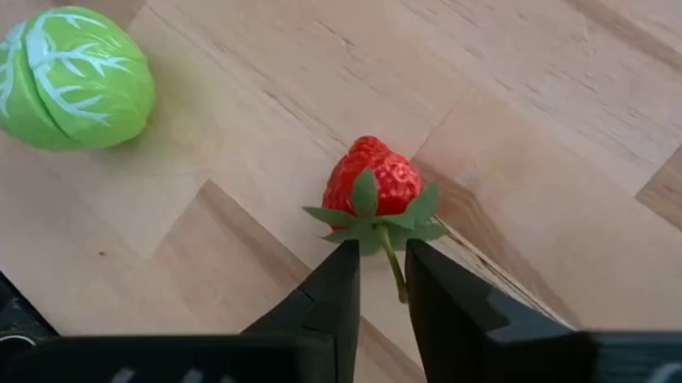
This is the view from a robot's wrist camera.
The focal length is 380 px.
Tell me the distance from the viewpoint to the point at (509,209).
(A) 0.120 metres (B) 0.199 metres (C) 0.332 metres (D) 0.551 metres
(A)
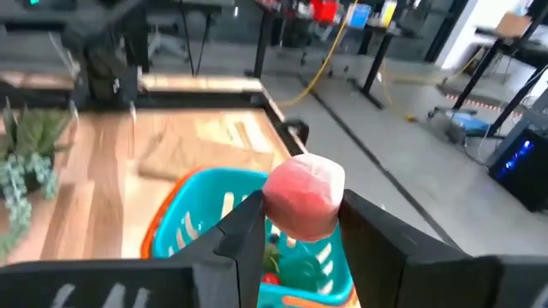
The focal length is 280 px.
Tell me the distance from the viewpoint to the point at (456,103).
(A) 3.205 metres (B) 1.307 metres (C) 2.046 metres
(A)
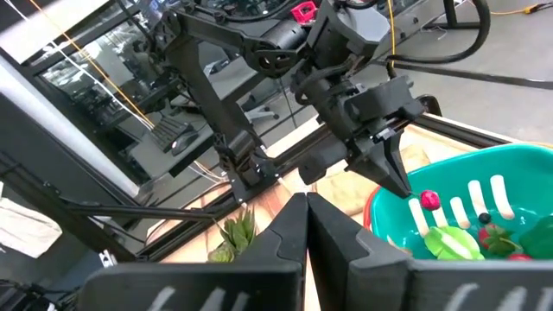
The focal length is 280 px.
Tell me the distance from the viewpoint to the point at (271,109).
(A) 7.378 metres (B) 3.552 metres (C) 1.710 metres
(B)
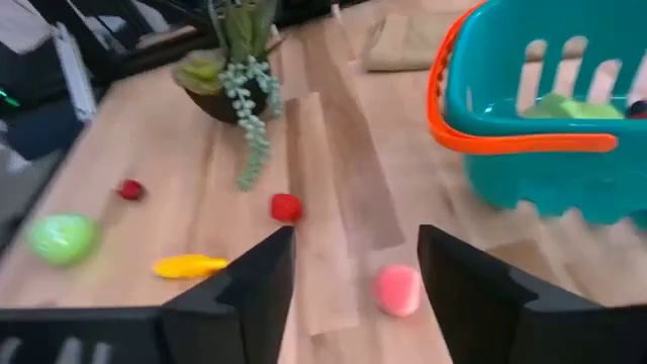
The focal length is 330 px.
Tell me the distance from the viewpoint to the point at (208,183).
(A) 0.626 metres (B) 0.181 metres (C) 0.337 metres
(C)
